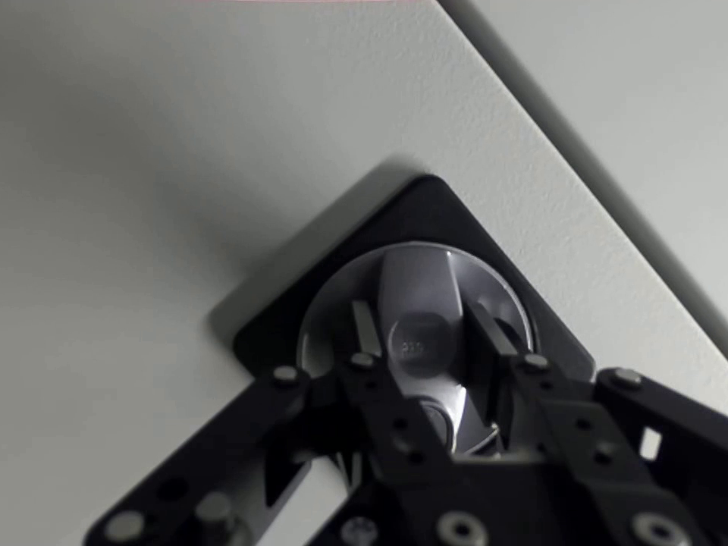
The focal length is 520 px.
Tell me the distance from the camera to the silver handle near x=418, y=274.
16.1 centimetres
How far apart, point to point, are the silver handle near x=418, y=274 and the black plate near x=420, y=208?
2.0 centimetres
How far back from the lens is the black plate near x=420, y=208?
16.2 centimetres
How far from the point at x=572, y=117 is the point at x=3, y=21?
17.4 centimetres
